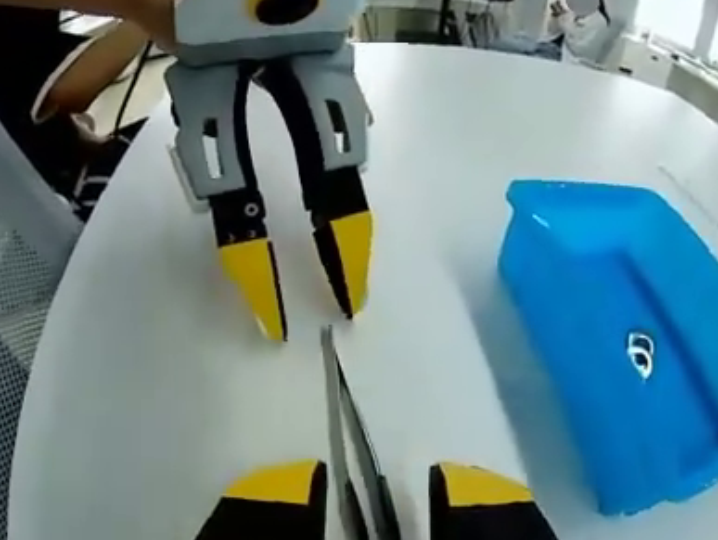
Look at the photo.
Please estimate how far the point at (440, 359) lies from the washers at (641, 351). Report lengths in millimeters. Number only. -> 110
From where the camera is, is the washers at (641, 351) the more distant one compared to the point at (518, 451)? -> Yes.
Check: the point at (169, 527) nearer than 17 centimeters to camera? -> Yes.
